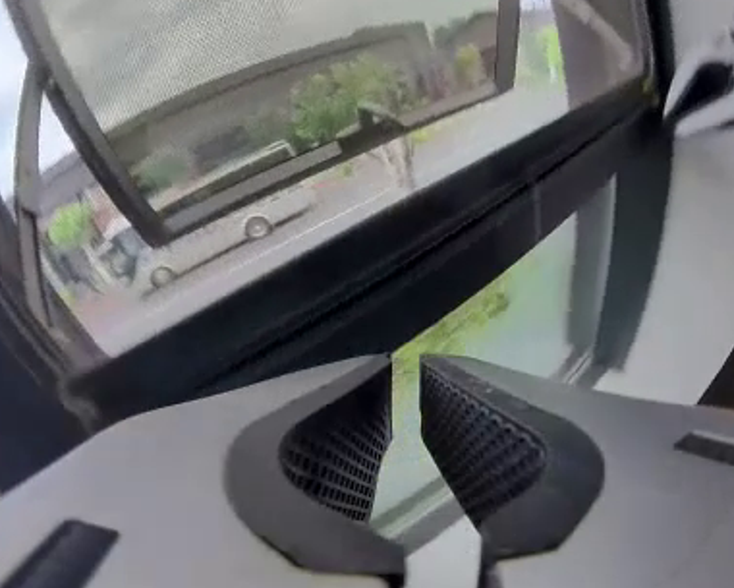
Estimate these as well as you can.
Let me know the depth of pixel (491,273). (Unit: inches) Round it. Don't use digits.
Answer: Ten inches.
I want to know how far pixel (628,345) is from the camera. (Unit: inches) Round it. Don't use digits.
Answer: Twenty-seven inches.
Is pixel (657,132) further away from the camera than pixel (572,115)? (Y/N)
Answer: Y.
Does the camera see pixel (255,351) from a shorter distance than pixel (458,459)? (Y/N)
Answer: N.
Distance of pixel (458,459) relative to pixel (628,345)? (Unit: inches) Round it. Don't use digits.
Answer: Thirty-seven inches.
